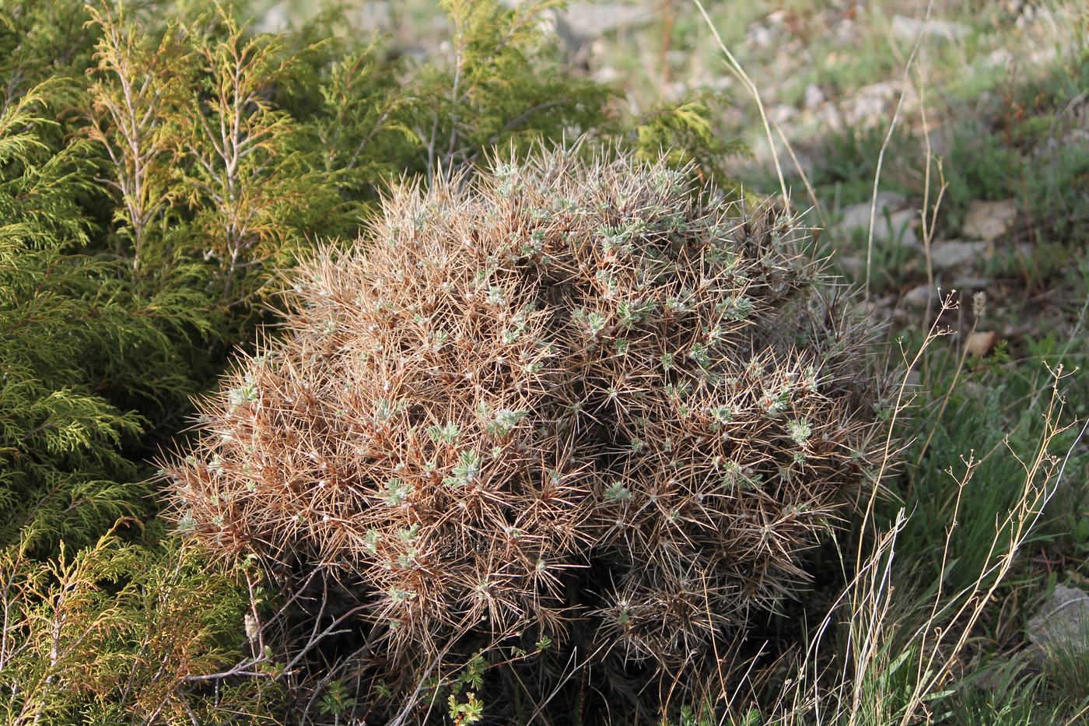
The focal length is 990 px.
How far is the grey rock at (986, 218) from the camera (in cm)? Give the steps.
Edges: (964, 219), (1015, 219)
Real size ≈ 27.0 cm
Size in the image = 1015 - 964 = 51 px
Depth = focal length · real size / size in the image = 990 · 27.0 / 51 = 524.1 cm
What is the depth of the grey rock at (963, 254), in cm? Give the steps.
Edges: (931, 257), (988, 249)
Real size ≈ 29.7 cm
Size in the image = √((988 - 931)² + (257 - 249)²) = 58 px
Depth = focal length · real size / size in the image = 990 · 29.7 / 58 = 506.9 cm
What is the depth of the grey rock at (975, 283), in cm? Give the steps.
Edges: (952, 283), (992, 284)
Real size ≈ 19.8 cm
Size in the image = √((992 - 952)² + (284 - 283)²) = 40 px
Depth = focal length · real size / size in the image = 990 · 19.8 / 40 = 490.1 cm
